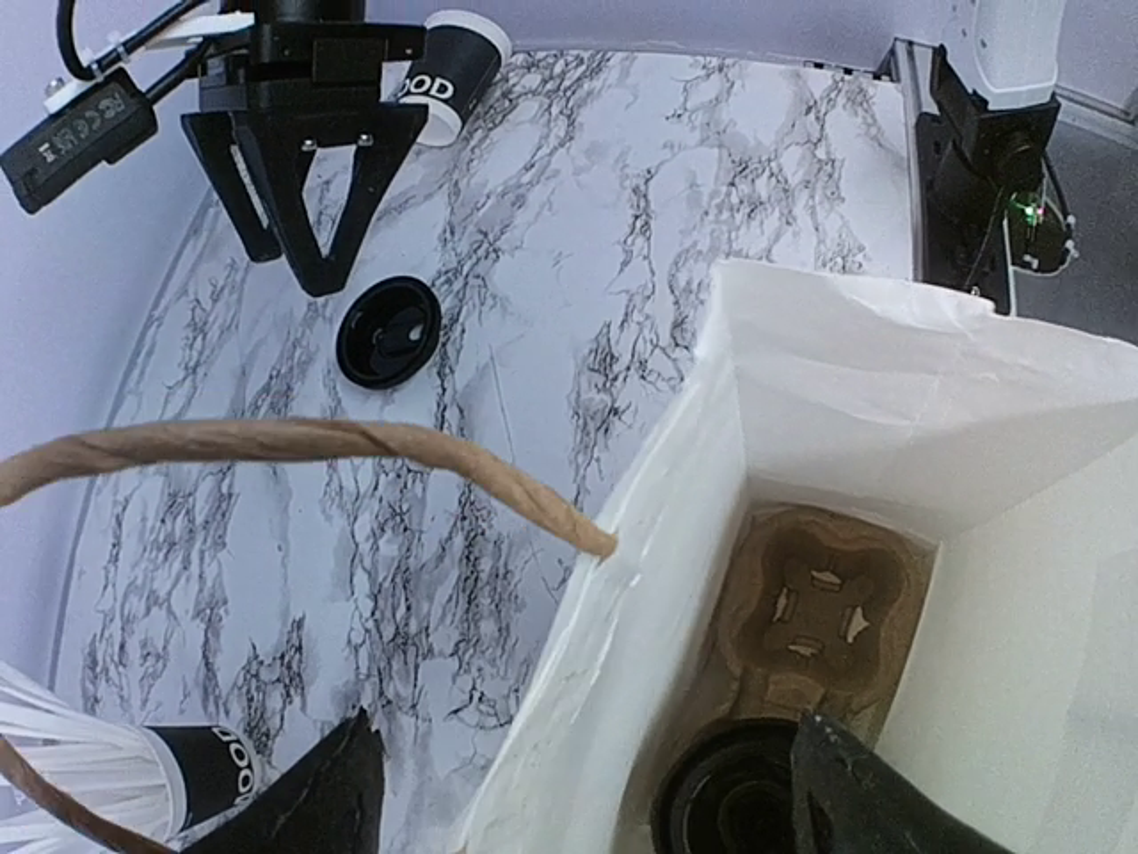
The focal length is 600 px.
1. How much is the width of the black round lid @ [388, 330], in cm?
8.9
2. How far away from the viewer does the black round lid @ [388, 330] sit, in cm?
44.4
